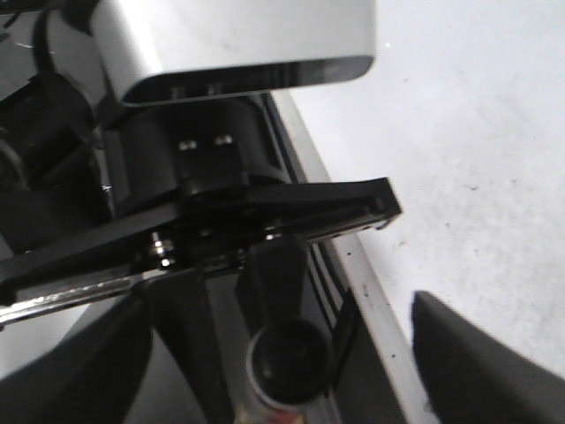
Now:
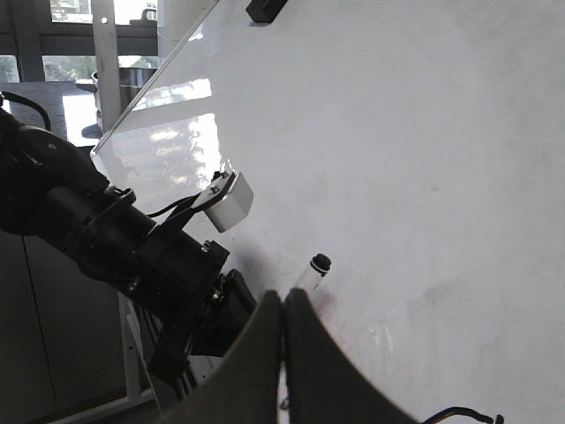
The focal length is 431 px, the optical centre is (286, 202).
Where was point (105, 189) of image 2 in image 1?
moved
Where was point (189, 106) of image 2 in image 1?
out of view
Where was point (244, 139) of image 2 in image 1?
out of view
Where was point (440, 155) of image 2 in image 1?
out of view
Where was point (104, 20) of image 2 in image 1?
out of view
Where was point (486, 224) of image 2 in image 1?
out of view
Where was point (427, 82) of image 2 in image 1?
out of view
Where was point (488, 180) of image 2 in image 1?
out of view
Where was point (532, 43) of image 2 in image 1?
out of view
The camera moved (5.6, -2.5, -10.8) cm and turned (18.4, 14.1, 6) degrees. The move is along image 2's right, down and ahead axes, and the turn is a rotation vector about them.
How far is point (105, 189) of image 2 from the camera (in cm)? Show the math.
In image 1: it moved, so can't triangulate
Depth by eye: about 31.1 cm
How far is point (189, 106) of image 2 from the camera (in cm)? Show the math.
In image 1: out of view, so can't triangulate
Depth by eye: about 69.2 cm
